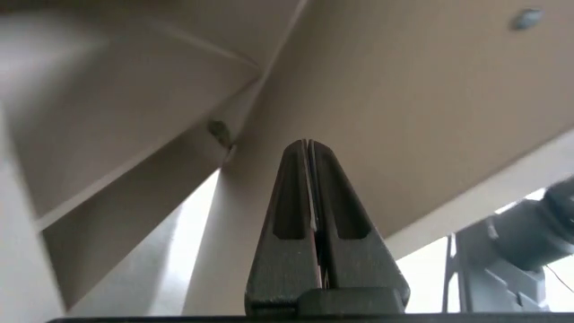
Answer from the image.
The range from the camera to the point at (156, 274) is 617 mm.
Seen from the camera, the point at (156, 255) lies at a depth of 627 mm.
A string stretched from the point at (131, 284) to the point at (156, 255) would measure 71 mm.
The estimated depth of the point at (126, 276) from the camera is 582 mm.
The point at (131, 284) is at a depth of 583 mm.
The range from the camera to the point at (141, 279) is 597 mm.
